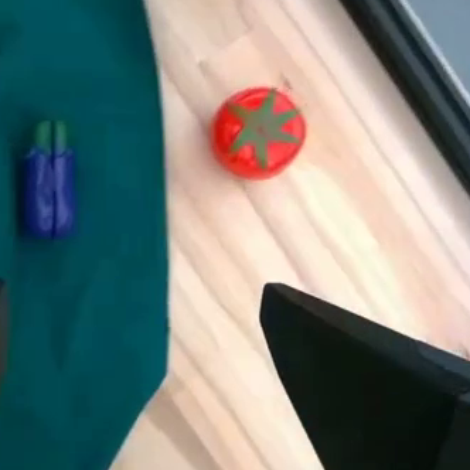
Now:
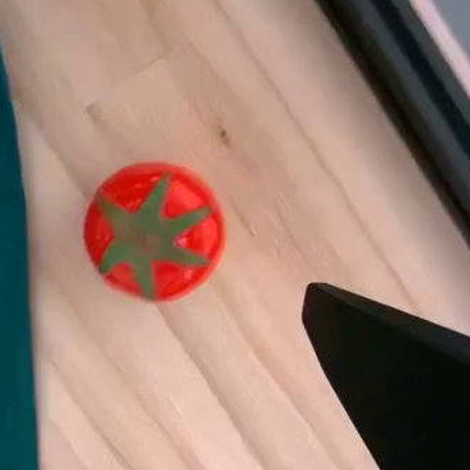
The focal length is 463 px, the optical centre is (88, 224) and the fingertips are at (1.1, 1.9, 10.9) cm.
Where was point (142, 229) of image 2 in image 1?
[261, 121]
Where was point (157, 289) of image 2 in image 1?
[269, 161]
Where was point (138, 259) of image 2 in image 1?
[258, 141]
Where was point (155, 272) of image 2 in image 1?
[268, 149]
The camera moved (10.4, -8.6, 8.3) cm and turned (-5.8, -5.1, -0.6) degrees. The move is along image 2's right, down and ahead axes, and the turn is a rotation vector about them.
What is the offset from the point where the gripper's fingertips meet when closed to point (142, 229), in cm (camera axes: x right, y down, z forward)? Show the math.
In image 1: (261, 121)
Lens distortion: small
With the camera's turn undone = (261, 121) rotated by (5.8, 5.1, 0.6) degrees = (317, 67)
Shift in x = 317 - 142 = 175 px
Pixels from centre = 317 - 88 = 229 px
Depth = (focal length * move right - pixels from centre * move ahead) / shift = (463 * 10.4 - 229 * 8.3) / 175 = (4815.2 - 1900.7) / 175 = 2914.5 / 175 = 16.7 cm
Right of the camera = (x - centre x) * depth / focal length = (142 - 88) * 16.7 / 463 = 1.9 cm
Down from the camera = (y - centre y) * depth / focal length = (229 - 224) * 16.7 / 463 = 0.2 cm
Offset = (right, down, depth) - fingertips = (1.9, 0.2, 16.7) - (1.1, 1.9, 10.9) = (0.8, -1.7, 5.8) cm
Between the fingers? no
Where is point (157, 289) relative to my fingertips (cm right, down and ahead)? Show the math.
In image 1: (269, 161)
Lens distortion: small
With the camera's turn undone = (269, 161) rotated by (5.8, 5.1, 0.6) degrees = (323, 111)
Shift in y = 111 - 289 = -178 px
Pixels from centre = 111 - 224 = -113 px
Depth = (focal length * move down - pixels from centre * move ahead) / shift = (463 * (-8.6) - (-113) * 8.3) / (-178) = (-3981.8 - (-937.9)) / (-178) = -3043.9 / (-178) = 17.1 cm
Right of the camera = (x - centre x) * depth / focal length = (157 - 88) * 17.1 / 463 = 2.5 cm
Down from the camera = (y - centre y) * depth / focal length = (289 - 224) * 17.1 / 463 = 2.4 cm
Offset = (right, down, depth) - fingertips = (2.5, 2.4, 17.1) - (1.1, 1.9, 10.9) = (1.4, 0.5, 6.2) cm
Between the fingers? no
